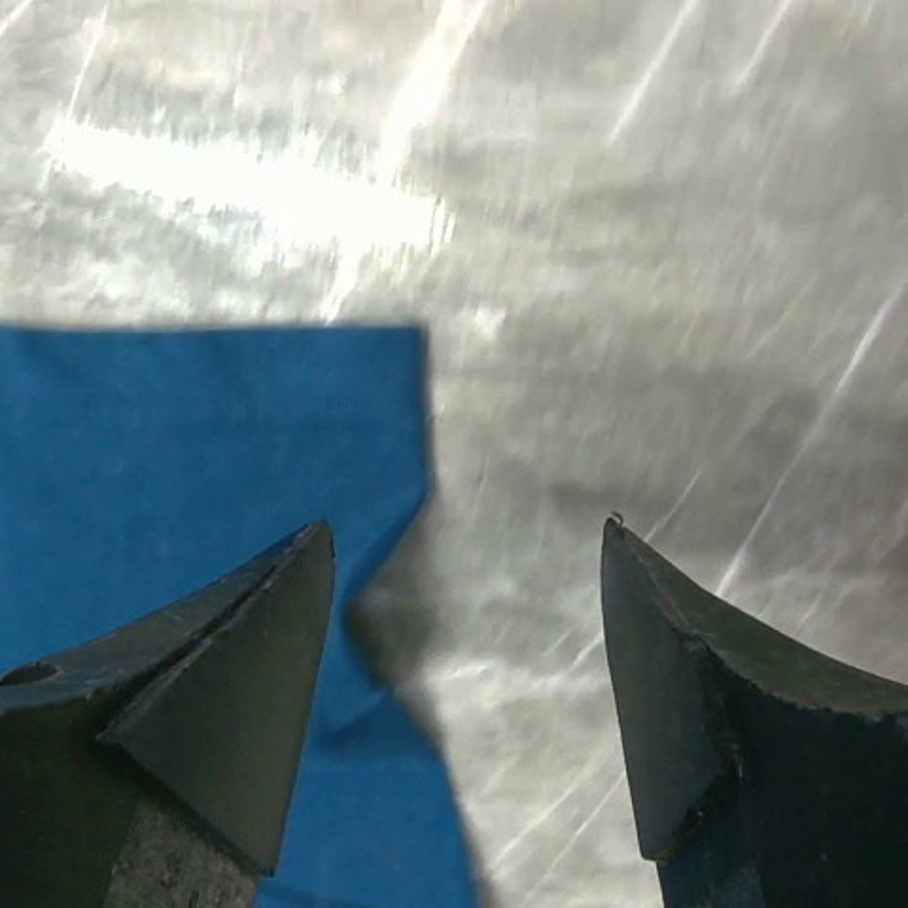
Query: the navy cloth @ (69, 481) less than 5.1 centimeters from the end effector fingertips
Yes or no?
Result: no
